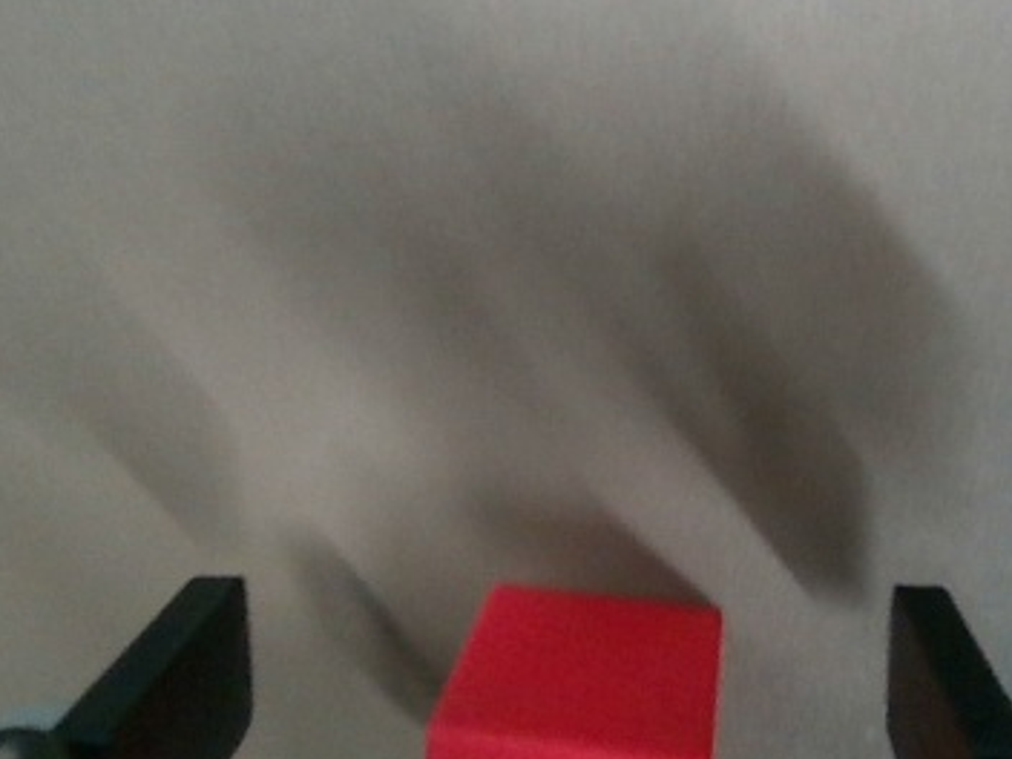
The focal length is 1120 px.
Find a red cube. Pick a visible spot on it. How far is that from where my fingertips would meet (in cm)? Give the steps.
Where the fingertips would meet: at (571, 657), depth ≈ 16.4 cm
Red cube: at (576, 743), depth ≈ 11.8 cm
Forward = object depth - fingertip depth = 11.8 - 16.4 = -4.6 cm
Right of the fingertips ≈ 0.3 cm
Down from the fingertips ≈ -0.8 cm
Total distance = sqrt(forward^2 + right^2 + down^2) = sqrt((-4.6)^2 + 0.3^2 + (-0.8)^2) = 4.7 cm
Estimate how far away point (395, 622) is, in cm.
15.4
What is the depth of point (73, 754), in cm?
11.3
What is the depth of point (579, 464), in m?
0.15
